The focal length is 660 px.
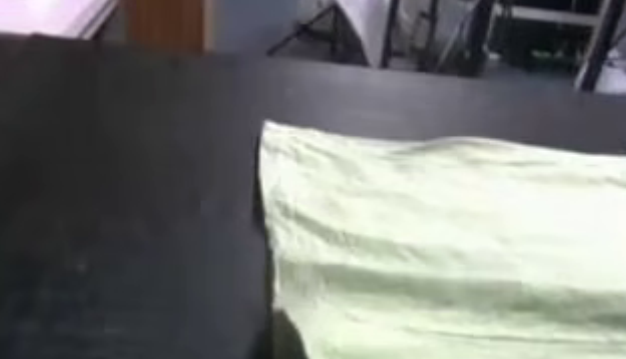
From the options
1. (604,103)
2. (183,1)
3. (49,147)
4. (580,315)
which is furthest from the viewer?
(183,1)

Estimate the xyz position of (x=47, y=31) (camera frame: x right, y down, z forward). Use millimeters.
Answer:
(-273, -151, 687)

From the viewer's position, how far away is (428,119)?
0.56 metres

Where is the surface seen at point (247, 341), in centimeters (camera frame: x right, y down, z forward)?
(-2.8, 7.0, 27.8)

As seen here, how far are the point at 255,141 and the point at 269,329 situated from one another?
210mm

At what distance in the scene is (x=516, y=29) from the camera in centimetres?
407.4

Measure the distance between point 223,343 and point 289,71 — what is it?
0.38 metres

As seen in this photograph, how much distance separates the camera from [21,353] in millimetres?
253

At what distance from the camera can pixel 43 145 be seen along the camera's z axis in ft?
1.41

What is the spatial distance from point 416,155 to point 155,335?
0.832 ft

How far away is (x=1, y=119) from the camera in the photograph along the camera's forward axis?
455 millimetres

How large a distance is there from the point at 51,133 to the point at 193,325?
0.23m

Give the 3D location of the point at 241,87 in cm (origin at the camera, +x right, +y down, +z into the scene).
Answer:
(-6.1, -7.7, 57.2)

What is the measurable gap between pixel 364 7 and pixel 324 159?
3.02 metres

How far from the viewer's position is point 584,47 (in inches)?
159.38

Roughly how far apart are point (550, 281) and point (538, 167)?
15.7 centimetres

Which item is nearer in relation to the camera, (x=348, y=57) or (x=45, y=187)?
(x=45, y=187)

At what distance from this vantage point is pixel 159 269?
1.046ft

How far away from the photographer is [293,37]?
3.66 m

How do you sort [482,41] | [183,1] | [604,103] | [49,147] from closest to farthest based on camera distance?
[49,147]
[604,103]
[183,1]
[482,41]

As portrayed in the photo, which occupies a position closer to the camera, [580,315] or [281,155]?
[580,315]

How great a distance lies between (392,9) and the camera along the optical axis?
3.40 m

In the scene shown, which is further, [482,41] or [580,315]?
[482,41]
